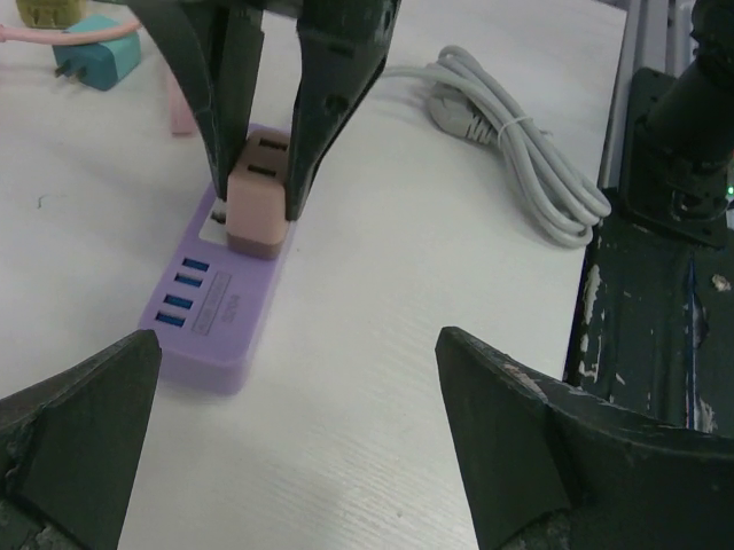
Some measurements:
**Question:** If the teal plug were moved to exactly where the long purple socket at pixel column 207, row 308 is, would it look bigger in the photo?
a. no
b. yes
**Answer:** b.

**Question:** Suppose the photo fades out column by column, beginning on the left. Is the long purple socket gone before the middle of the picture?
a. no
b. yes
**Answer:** b.

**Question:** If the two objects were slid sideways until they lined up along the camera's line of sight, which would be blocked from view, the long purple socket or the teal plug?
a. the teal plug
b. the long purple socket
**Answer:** a.

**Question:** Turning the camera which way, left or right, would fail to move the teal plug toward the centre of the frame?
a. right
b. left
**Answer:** a.

